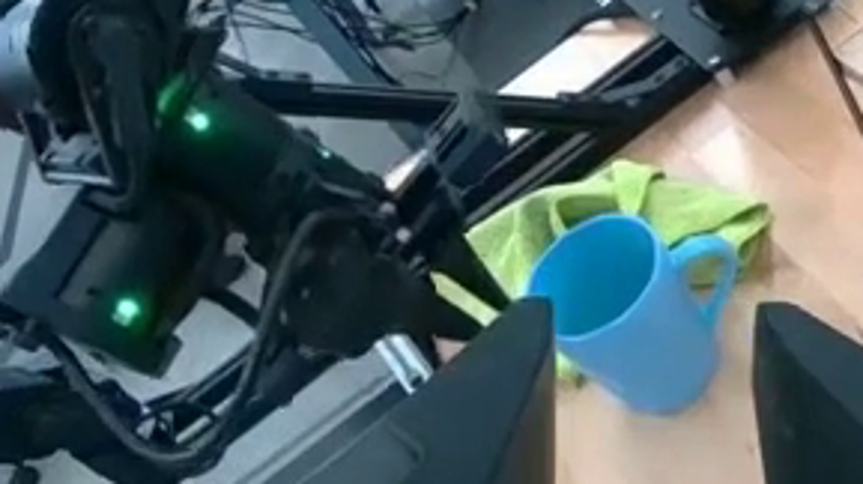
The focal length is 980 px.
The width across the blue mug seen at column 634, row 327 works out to 12 cm.
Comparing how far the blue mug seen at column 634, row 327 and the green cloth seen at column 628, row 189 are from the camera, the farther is the green cloth.
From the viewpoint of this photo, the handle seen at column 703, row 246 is 61 cm away.
